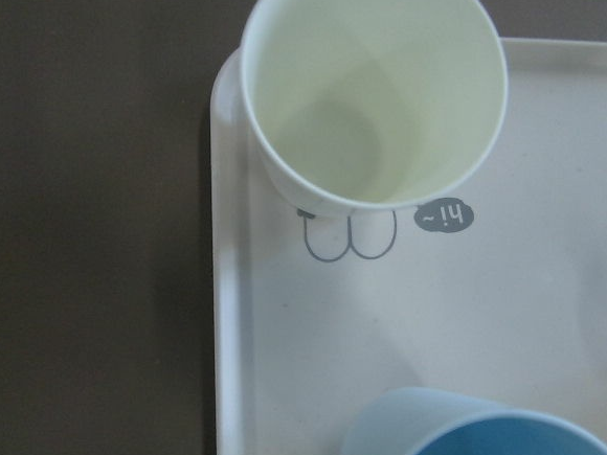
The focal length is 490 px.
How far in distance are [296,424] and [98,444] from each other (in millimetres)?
80

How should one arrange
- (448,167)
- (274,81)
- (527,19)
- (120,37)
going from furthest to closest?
(527,19)
(120,37)
(274,81)
(448,167)

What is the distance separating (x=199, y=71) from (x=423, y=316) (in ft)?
0.48

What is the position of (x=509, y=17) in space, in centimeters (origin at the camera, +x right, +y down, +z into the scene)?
(10.2, -10.4, 24.0)

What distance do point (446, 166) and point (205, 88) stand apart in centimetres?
11.5

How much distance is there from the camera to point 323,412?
205 mm

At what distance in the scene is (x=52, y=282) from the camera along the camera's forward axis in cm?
20.0

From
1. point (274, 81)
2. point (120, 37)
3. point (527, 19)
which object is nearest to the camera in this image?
point (274, 81)

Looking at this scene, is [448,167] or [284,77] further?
[284,77]

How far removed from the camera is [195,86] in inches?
8.56

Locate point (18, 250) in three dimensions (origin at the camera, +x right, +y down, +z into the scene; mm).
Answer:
(-116, 9, 200)

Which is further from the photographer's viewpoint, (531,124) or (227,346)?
(531,124)

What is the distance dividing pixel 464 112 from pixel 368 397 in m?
0.12

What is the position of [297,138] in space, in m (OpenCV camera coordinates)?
(-0.002, -0.039, 0.215)

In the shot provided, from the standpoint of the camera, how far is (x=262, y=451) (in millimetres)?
200

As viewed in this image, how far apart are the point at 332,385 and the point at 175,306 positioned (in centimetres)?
7.4

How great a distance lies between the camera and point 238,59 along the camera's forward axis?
0.21m

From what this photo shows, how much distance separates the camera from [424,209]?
222 millimetres

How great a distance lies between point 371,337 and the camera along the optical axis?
0.21 meters

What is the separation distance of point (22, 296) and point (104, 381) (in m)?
0.05

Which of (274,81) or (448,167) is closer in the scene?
(448,167)

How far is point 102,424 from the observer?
7.72 inches

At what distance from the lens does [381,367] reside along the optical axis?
0.21 metres
